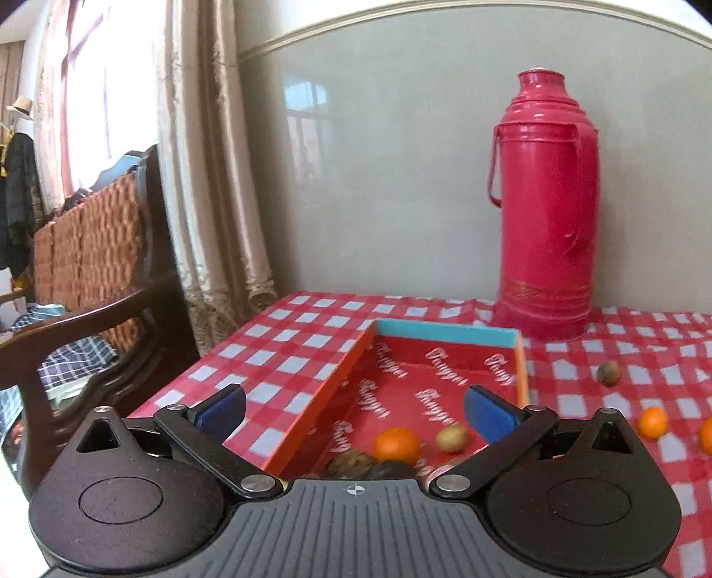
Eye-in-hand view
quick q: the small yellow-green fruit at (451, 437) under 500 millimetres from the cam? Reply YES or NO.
YES
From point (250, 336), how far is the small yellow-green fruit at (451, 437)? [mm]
355
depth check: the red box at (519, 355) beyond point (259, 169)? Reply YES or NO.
NO
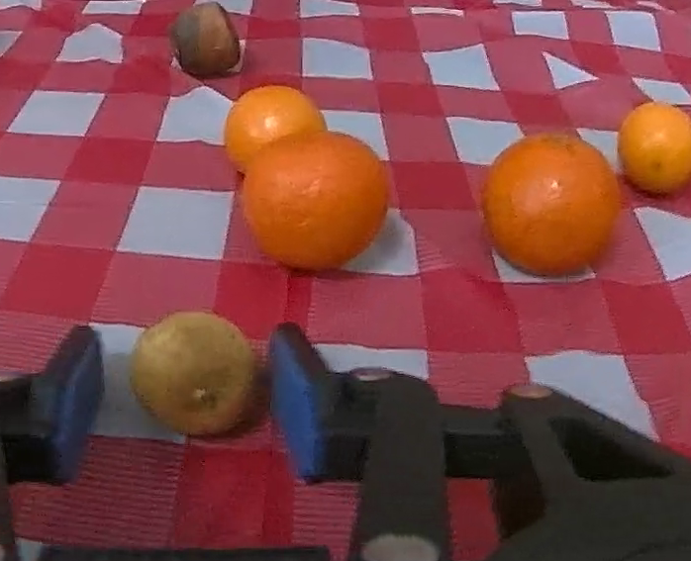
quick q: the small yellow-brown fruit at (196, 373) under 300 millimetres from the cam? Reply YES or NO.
YES
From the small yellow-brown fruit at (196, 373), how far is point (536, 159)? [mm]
113
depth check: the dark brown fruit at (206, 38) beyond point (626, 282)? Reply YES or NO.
YES
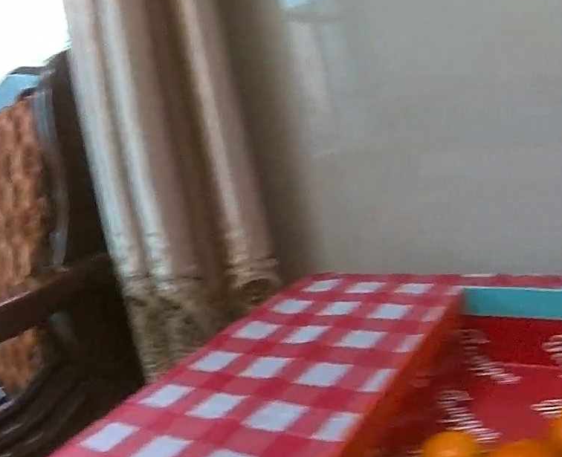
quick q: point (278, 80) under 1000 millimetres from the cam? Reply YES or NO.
YES
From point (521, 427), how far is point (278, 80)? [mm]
535
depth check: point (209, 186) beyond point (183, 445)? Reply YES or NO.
YES
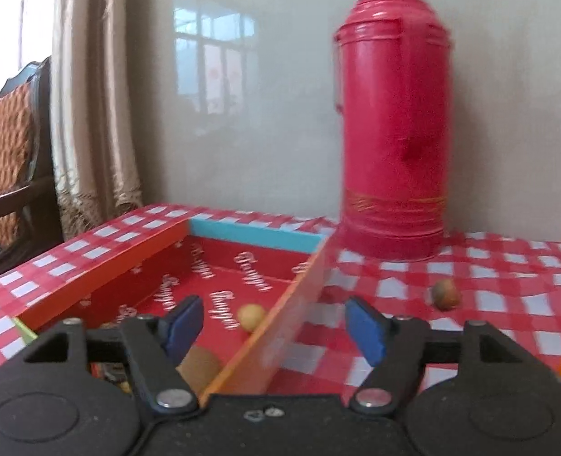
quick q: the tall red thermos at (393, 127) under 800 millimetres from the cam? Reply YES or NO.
YES
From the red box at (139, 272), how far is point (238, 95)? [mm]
393
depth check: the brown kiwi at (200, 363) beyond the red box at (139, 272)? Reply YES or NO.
NO
